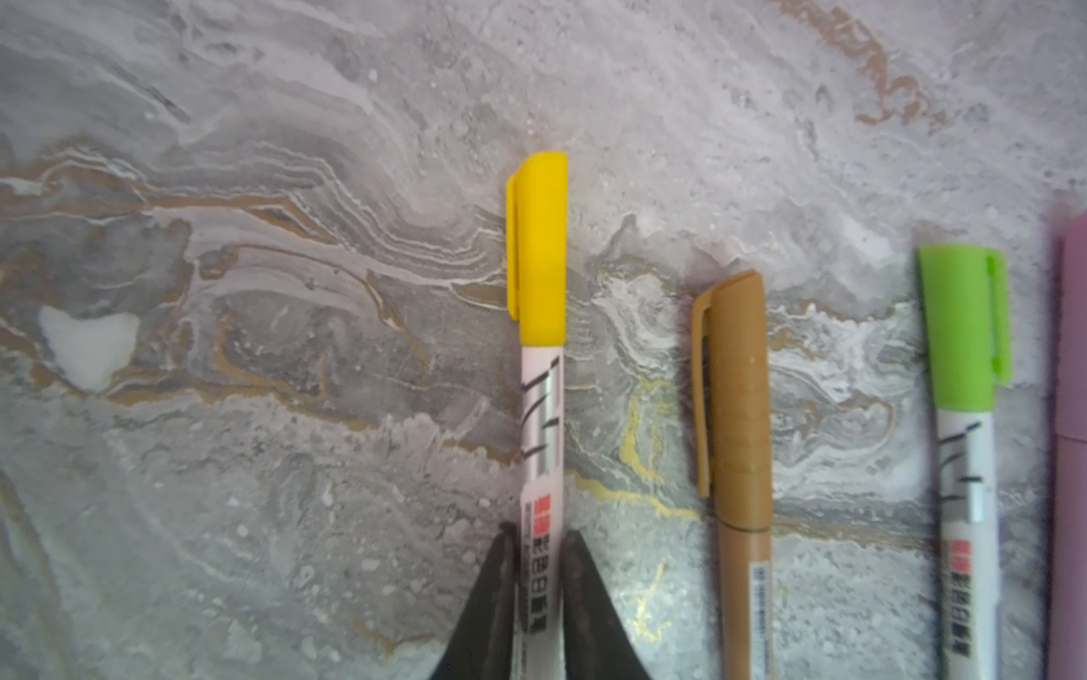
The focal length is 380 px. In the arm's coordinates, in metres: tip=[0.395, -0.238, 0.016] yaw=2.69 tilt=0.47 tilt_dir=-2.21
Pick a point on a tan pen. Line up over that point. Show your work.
Tan pen: at (730, 307)
Where the gripper would land: (536, 554)
Error right in the image ≈ 0.046 m
Error up in the image ≈ 0.057 m
Image right, in the arm's axes = (cos(yaw), sin(yaw)) = (cos(2.69), sin(2.69)) = (-0.900, 0.436)
Image up, in the arm's axes = (-sin(yaw), cos(yaw)) = (-0.436, -0.900)
Move = error right × image right + error up × image up = 0.046 × (-0.900, 0.436) + 0.057 × (-0.436, -0.900) = (-0.066, -0.031) m
New position = tip + move = (0.395, -0.238) + (-0.066, -0.031) = (0.329, -0.269) m
Length of the move = √((-0.066)² + (-0.031)²) = 0.073 m
Lined up before the move (within 0.02 m)? 0.073 ≥ 0.02, so no
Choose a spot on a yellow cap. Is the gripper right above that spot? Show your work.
Yellow cap: at (534, 187)
Where the gripper would land: (536, 554)
Error right in the image ≈ -0.001 m
Error up in the image ≈ 0.082 m
Image right, in the arm's axes = (cos(yaw), sin(yaw)) = (cos(2.69), sin(2.69)) = (-0.900, 0.436)
Image up, in the arm's axes = (-sin(yaw), cos(yaw)) = (-0.436, -0.900)
Move = error right × image right + error up × image up = -0.001 × (-0.900, 0.436) + 0.082 × (-0.436, -0.900) = (-0.035, -0.074) m
New position = tip + move = (0.395, -0.238) + (-0.035, -0.074) = (0.360, -0.312) m
Length of the move = √((-0.035)² + (-0.074)²) = 0.082 m
Lined up (within 0.02 m)? 0.082 ≥ 0.02, so no
